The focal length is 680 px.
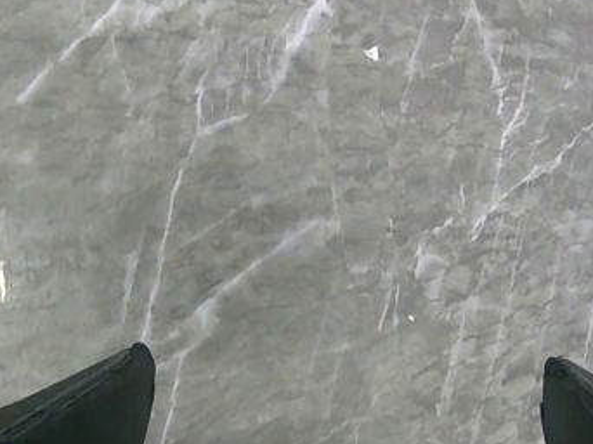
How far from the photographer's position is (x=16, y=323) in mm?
313

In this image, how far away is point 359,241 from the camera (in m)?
0.386

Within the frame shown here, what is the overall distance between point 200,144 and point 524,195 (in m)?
0.215

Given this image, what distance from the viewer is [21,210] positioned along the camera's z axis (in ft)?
1.061

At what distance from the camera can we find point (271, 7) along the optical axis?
39.4cm

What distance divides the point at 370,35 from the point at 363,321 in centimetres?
17.2

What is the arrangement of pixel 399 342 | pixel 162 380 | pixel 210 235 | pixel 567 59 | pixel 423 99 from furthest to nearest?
pixel 567 59 > pixel 423 99 > pixel 399 342 > pixel 210 235 > pixel 162 380

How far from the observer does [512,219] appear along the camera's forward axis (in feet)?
1.419

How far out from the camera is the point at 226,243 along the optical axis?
0.357 meters

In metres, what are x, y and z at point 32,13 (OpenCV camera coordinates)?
(-0.123, -0.097, 0.344)

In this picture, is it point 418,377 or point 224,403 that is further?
point 418,377

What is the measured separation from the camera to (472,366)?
0.399 meters

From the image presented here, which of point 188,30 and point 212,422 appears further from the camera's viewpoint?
point 188,30

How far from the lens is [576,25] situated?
0.490 meters

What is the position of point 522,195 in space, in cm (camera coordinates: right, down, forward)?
(15.0, -1.8, 44.0)

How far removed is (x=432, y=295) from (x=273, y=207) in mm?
110

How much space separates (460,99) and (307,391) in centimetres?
21.0

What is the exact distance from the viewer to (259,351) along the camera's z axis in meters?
0.352

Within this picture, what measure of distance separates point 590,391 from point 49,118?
0.947 ft

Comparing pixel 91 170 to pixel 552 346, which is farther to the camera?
pixel 552 346

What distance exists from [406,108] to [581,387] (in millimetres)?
317

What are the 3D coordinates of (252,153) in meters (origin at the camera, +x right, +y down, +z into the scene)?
(-0.022, -0.036, 0.372)

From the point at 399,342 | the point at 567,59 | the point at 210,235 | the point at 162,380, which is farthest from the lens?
the point at 567,59
